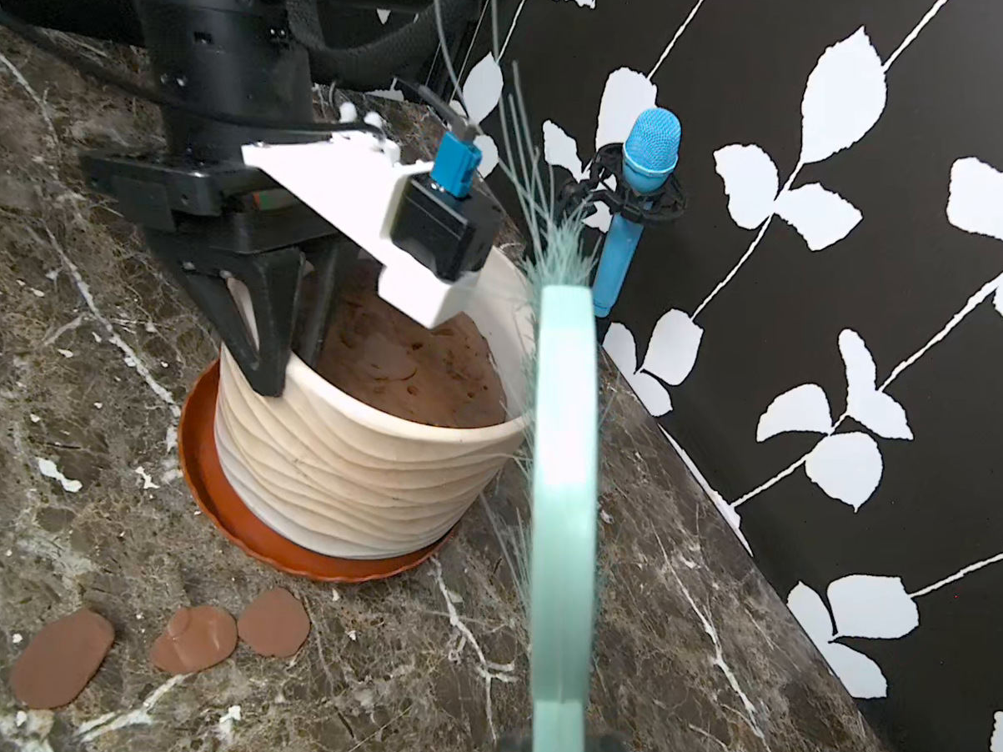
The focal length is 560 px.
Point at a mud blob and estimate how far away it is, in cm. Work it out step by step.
Location: (62, 659)
Opposite edges: (31, 639), (90, 678)
Apparent span = sqrt((90 - 31)^2 + (678 - 639)^2) = 71 px
True span: about 3.7 cm
Depth = focal length * true span / apparent span = 560 * 3.7 / 71 = 29.2 cm
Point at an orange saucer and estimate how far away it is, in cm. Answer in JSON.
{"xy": [218, 498], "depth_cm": 36.7}
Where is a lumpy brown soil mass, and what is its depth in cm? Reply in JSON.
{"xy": [423, 373], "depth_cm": 39.6}
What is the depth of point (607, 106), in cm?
70.2
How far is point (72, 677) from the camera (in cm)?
30.1
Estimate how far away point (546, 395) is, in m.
0.086
